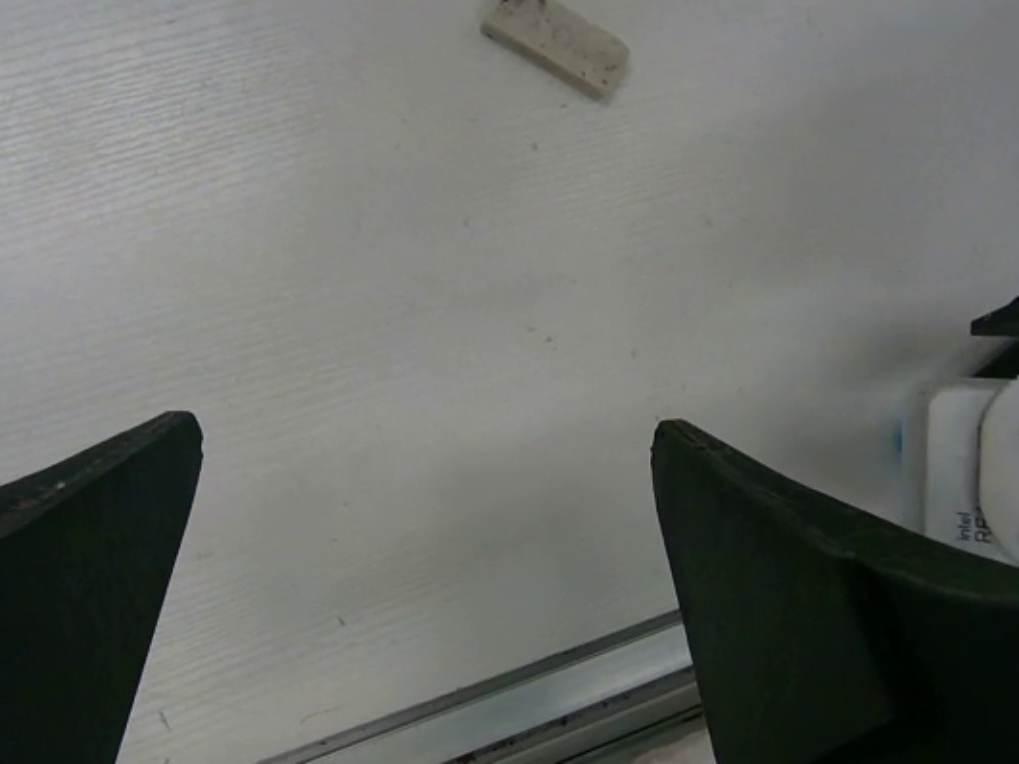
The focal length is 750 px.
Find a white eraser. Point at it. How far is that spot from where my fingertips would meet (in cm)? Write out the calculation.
Where the fingertips would meet: at (421, 431), depth ≈ 14.9 cm
White eraser: at (555, 35), depth ≈ 27.4 cm
Ahead = object depth - fingertip depth = 27.4 - 14.9 = 12.5 cm
Right of the fingertips ≈ 4.5 cm
Down from the fingertips ≈ -13.1 cm
Total distance = sqrt(ahead^2 + right^2 + down^2) = sqrt(12.5^2 + 4.5^2 + (-13.1)^2) = 18.7 cm
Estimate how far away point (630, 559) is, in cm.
29.9
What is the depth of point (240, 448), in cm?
27.1
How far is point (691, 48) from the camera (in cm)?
29.3
